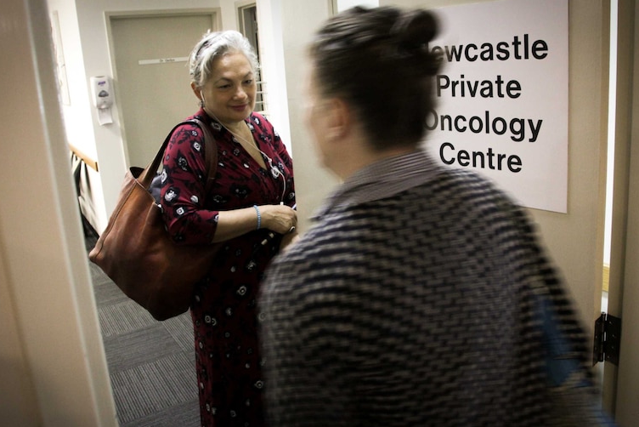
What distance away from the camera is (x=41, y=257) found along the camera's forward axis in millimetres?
375

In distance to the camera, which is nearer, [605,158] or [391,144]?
[391,144]

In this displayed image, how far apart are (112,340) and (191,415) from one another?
1.13m

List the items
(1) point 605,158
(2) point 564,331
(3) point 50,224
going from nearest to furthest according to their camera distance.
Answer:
(3) point 50,224
(2) point 564,331
(1) point 605,158

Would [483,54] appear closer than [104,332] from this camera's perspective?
Yes

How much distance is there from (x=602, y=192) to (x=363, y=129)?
0.83 meters

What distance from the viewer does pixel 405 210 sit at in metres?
0.74

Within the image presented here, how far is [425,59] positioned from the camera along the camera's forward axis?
0.81 meters

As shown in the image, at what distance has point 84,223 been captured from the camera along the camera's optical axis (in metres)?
6.21

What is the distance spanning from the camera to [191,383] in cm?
303

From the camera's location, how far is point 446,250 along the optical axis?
2.46ft

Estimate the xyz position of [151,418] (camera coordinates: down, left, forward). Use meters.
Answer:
(0.95, 0.77, 2.72)

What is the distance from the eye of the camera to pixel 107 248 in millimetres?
1860

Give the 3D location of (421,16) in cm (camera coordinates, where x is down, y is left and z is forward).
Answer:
(-26, -14, 79)

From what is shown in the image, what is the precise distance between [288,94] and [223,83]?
258mm

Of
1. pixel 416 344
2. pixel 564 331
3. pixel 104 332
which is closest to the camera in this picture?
pixel 416 344

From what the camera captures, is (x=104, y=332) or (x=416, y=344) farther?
(x=104, y=332)

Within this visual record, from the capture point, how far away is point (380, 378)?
0.73 meters

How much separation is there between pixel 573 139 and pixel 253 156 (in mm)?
976

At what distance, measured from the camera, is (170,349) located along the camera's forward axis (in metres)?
3.45

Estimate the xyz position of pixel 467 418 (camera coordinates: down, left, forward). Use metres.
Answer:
(0.27, -0.20, 0.78)

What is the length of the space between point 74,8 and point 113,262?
140 inches

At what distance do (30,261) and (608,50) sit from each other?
4.34 feet
